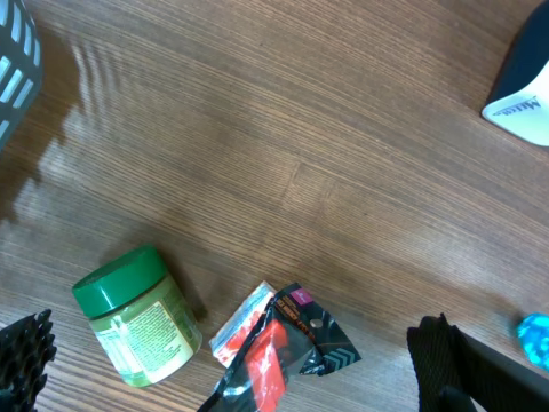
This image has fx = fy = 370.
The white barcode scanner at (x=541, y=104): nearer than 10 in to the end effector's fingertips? no
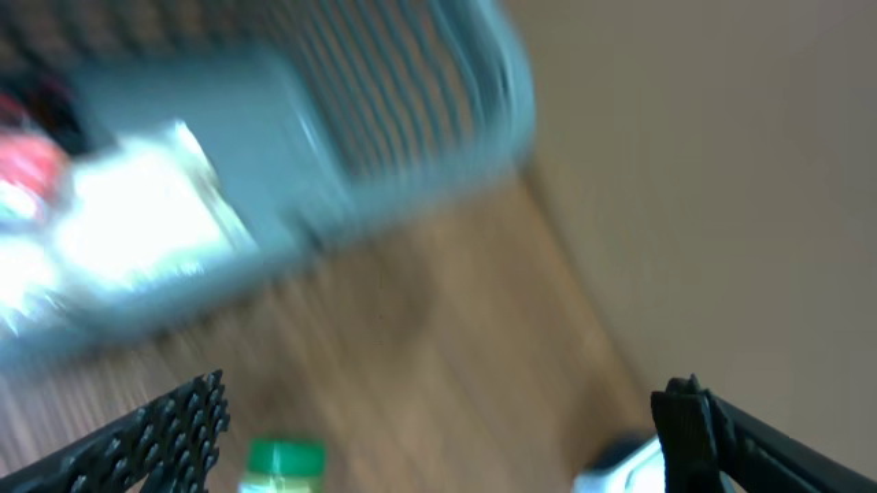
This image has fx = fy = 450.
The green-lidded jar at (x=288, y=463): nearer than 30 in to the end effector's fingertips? yes
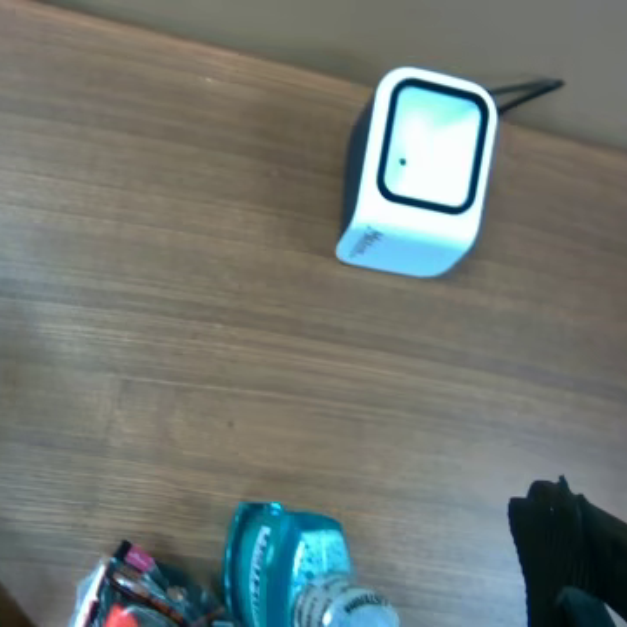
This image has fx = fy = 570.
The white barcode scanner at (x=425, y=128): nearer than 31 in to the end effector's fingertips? yes
